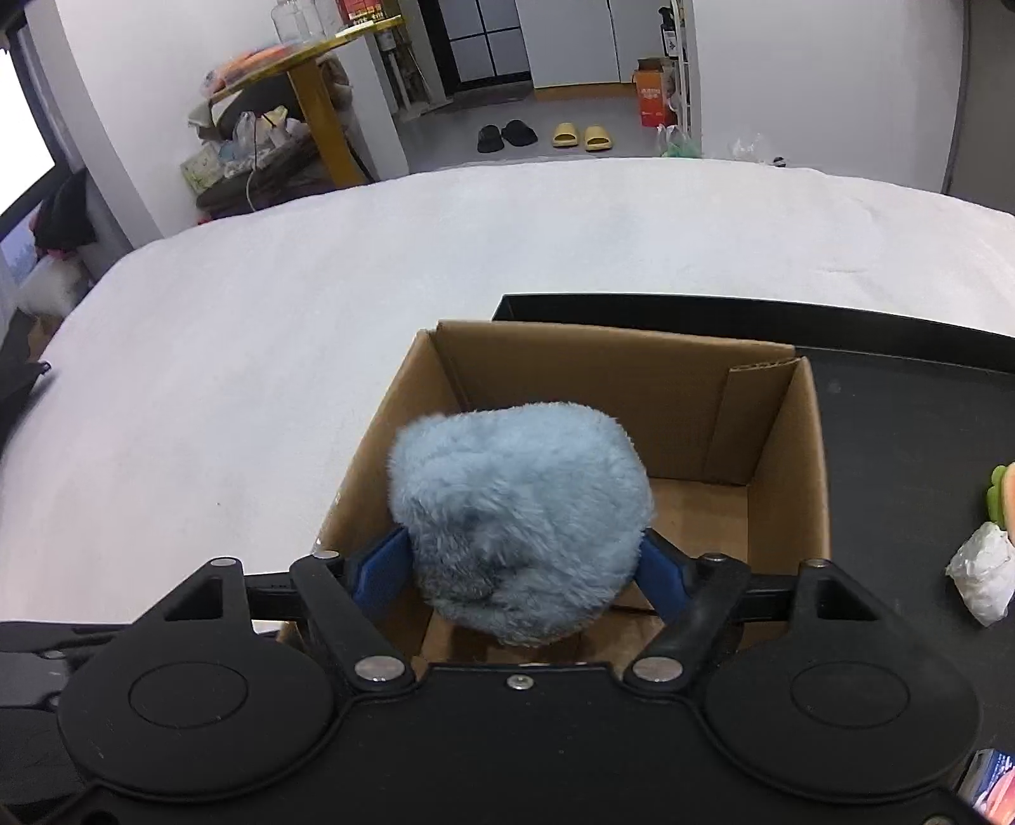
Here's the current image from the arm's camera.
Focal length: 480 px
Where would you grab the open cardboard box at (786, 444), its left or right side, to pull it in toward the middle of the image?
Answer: left
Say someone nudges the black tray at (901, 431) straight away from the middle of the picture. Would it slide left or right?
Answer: right
